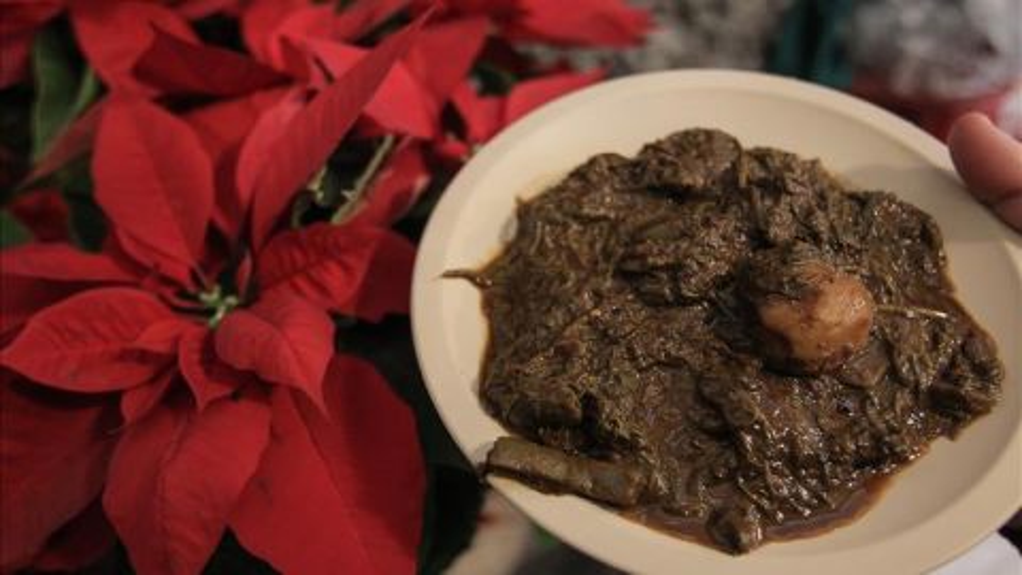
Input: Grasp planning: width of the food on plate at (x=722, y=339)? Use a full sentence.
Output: The food on plate at (x=722, y=339) is roughly 18.6 cm across.
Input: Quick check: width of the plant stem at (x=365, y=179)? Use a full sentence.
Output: The span of the plant stem at (x=365, y=179) from edge to edge is 0.6 cm.
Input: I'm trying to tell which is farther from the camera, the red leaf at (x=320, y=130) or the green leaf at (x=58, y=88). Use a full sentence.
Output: Ranking the red leaf at (x=320, y=130) and the green leaf at (x=58, y=88) by depth, the farther comes out as the green leaf.
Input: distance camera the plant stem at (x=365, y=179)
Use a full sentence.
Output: The z-distance from the camera to the plant stem at (x=365, y=179) is 64.0 cm.
